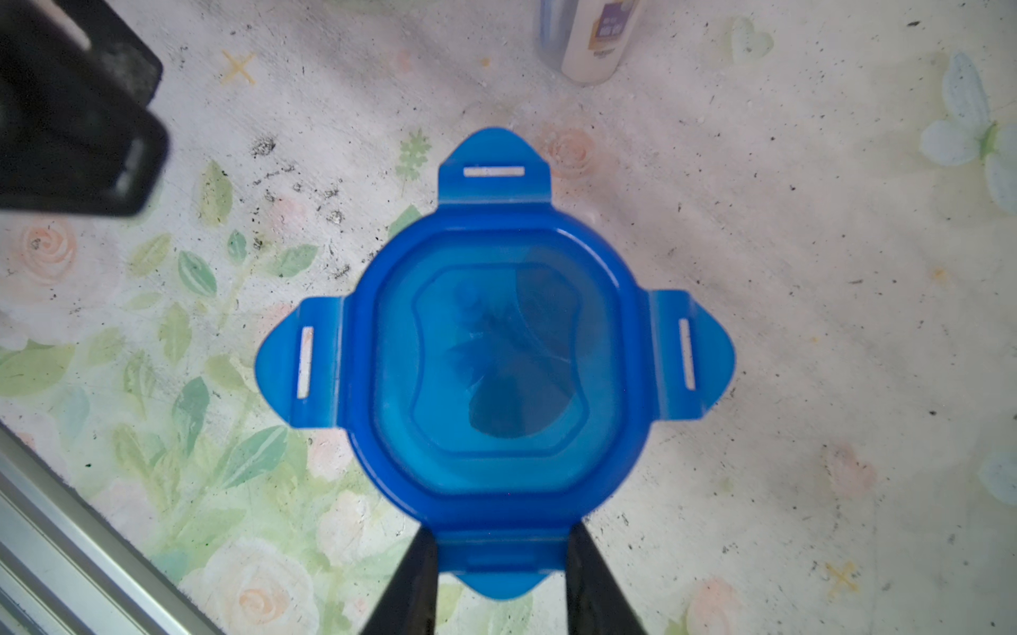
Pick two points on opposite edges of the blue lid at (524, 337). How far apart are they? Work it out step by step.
True size ≈ 8.5 cm
Edges: (380, 489), (610, 248)
Size in the image = √((610 − 380)² + (489 − 248)²) = 333 px
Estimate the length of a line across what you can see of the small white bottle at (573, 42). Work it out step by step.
True size ≈ 6.0 cm
Edges: (538, 42), (627, 42)
Size in the image = 627 − 538 = 89 px
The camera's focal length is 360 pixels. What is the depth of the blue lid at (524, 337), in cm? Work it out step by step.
Depth = focal length × true size ÷ size in the image = 360 × 8.5 ÷ 333 = 9.2 cm
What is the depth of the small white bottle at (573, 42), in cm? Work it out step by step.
Depth = focal length × true size ÷ size in the image = 360 × 6.0 ÷ 89 = 24.3 cm
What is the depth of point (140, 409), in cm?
24.0
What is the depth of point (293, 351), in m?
0.095
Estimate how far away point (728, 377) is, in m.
0.098
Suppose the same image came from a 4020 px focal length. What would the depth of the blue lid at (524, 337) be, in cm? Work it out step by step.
Depth = focal length × true size ÷ size in the image = 4020 × 8.5 ÷ 333 = 102.6 cm
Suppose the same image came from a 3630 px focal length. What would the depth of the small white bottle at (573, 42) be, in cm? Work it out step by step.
Depth = focal length × true size ÷ size in the image = 3630 × 6.0 ÷ 89 = 244.7 cm
